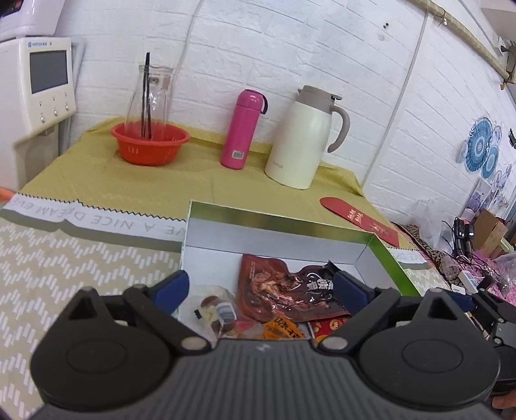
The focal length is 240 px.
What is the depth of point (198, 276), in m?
0.264
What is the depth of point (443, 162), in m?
0.846
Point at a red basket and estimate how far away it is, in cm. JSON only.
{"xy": [135, 151], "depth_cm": 42.1}
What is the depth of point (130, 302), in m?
0.077
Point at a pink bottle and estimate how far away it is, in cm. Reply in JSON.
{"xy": [250, 102], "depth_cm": 52.3}
